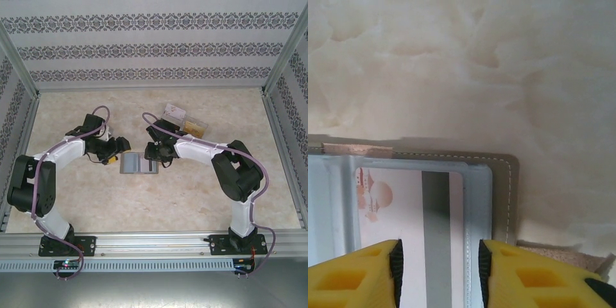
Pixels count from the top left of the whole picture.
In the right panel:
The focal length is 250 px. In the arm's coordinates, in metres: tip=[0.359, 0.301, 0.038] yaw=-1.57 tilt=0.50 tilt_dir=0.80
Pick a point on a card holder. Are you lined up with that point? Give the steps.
Card holder: at (505, 193)
Spot straight below the gripper: (455, 234)
Error right in the image ≈ 0.020 m
Error up in the image ≈ 0.017 m
Image right, in the arm's axes = (cos(yaw), sin(yaw)) = (cos(-1.57), sin(-1.57)) = (0.001, -1.000)
Image up, in the arm's axes = (-sin(yaw), cos(yaw)) = (1.000, 0.001)
Move = error right × image right + error up × image up = 0.020 × (0.001, -1.000) + 0.017 × (1.000, 0.001) = (0.017, -0.020) m
New position = tip + move = (0.359, 0.301) + (0.017, -0.020) = (0.376, 0.281) m
Length of the move = √(0.017² + (-0.020)²) = 0.026 m
Lined up (within 0.02 m)? 0.026 ≥ 0.02, so no
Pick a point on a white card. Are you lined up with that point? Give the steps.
White card: at (395, 224)
Spot straight below the gripper: (455, 234)
Error right in the image ≈ -0.029 m
Error up in the image ≈ 0.000 m
Image right, in the arm's axes = (cos(yaw), sin(yaw)) = (cos(-1.57), sin(-1.57)) = (0.001, -1.000)
Image up, in the arm's axes = (-sin(yaw), cos(yaw)) = (1.000, 0.001)
Move = error right × image right + error up × image up = -0.029 × (0.001, -1.000) + 0.000 × (1.000, 0.001) = (0.000, 0.029) m
New position = tip + move = (0.359, 0.301) + (0.000, 0.029) = (0.359, 0.330) m
Length of the move = √(0.000² + 0.029²) = 0.029 m
Lined up (within 0.02 m)? 0.029 ≥ 0.02, so no
